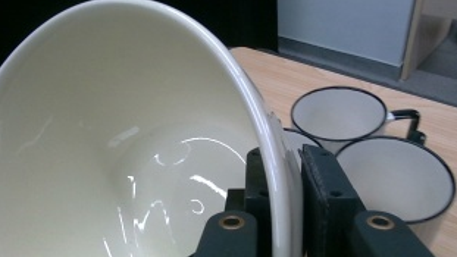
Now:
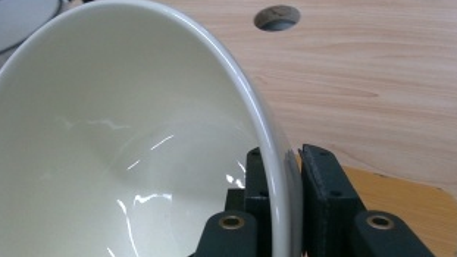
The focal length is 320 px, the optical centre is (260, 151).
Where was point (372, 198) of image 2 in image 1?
out of view
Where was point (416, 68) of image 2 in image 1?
out of view
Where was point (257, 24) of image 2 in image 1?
out of view
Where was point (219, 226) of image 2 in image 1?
on the gripper
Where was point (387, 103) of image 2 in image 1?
out of view
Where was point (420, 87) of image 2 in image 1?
out of view
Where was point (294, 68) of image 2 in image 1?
out of view
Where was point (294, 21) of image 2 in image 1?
out of view
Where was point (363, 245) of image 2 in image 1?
on the gripper
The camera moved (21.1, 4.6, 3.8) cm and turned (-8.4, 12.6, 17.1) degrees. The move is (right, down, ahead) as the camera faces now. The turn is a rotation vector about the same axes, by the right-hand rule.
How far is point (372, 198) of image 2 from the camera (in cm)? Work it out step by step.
Same point in image 1: out of view, so can't triangulate
Depth: about 19.8 cm
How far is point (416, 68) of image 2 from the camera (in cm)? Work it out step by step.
Same point in image 1: out of view, so can't triangulate
Depth: about 26.2 cm
